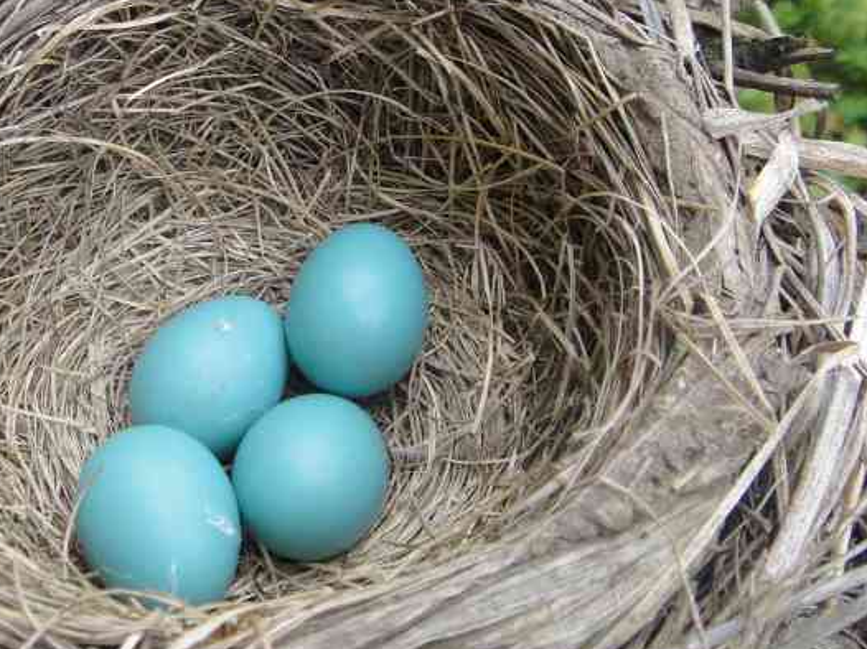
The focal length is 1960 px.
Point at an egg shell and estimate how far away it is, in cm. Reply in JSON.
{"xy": [310, 476], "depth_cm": 27.9}
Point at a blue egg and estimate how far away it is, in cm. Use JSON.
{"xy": [159, 516], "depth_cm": 26.6}
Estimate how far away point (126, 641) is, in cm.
22.1
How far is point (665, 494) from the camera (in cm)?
23.0
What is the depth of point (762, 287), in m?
0.245
